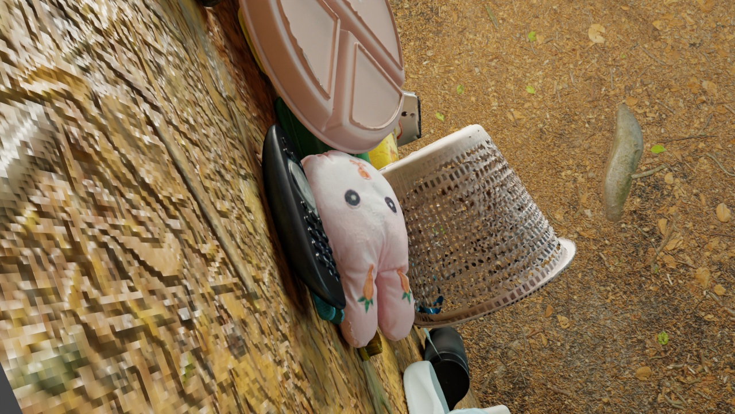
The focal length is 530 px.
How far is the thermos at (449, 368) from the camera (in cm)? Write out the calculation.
Opposite edges: (431, 329), (465, 396)
Actual span parallel to the image plane ≈ 11.6 cm
Apparent span = √((465 − 431)² + (396 − 329)²) = 75 px
Distance from the camera = focal length × actual span / apparent span = 530 × 11.6 / 75 = 82.0 cm
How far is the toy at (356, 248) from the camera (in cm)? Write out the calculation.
Opposite edges: (343, 152), (387, 338)
Actual span parallel to the image plane ≈ 15.1 cm
Apparent span = √((387 − 343)² + (338 − 152)²) = 191 px
Distance from the camera = focal length × actual span / apparent span = 530 × 15.1 / 191 = 41.9 cm
